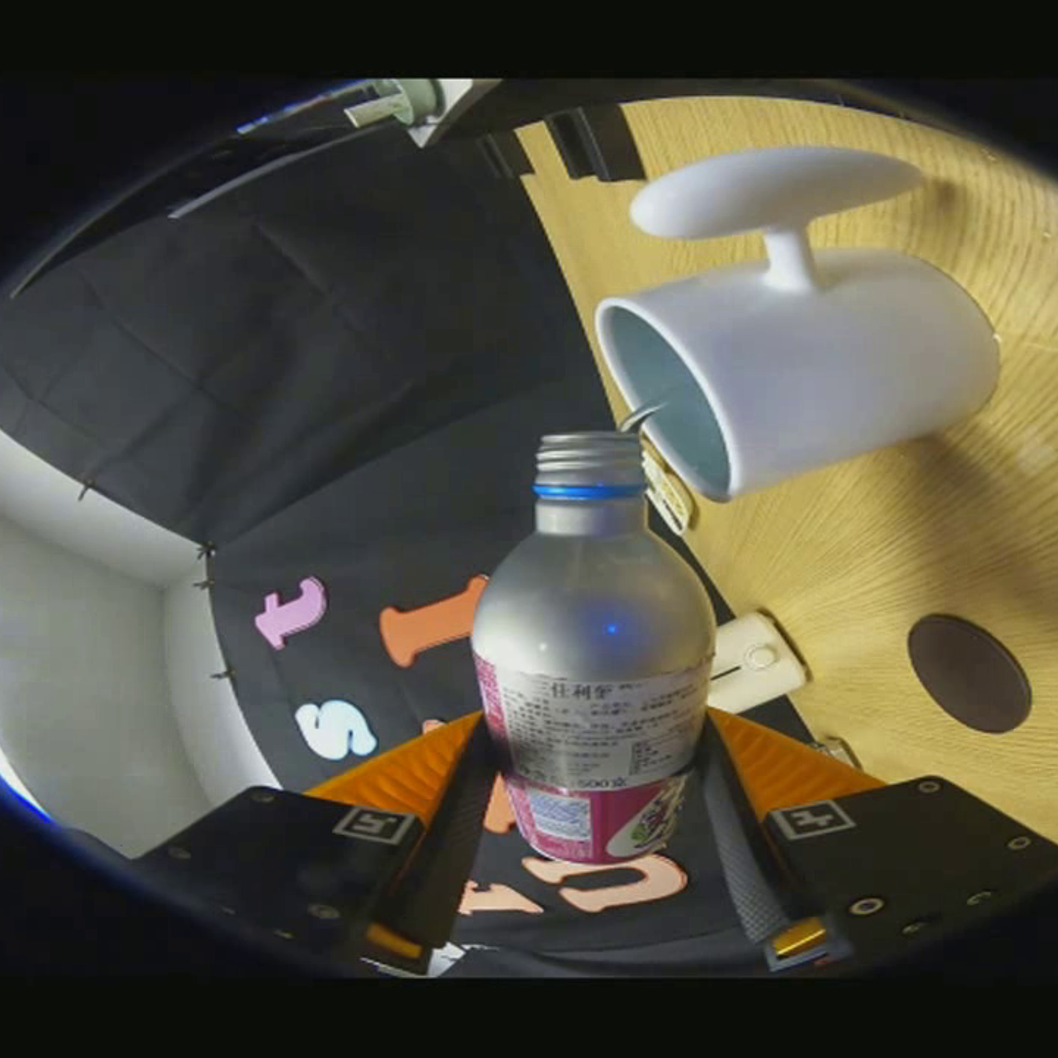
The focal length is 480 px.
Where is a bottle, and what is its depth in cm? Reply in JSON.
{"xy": [597, 622], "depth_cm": 9.5}
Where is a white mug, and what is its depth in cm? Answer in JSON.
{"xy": [805, 357], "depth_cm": 8.7}
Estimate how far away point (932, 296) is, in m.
0.082
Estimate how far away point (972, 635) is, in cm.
17.0
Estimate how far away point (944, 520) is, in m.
0.163
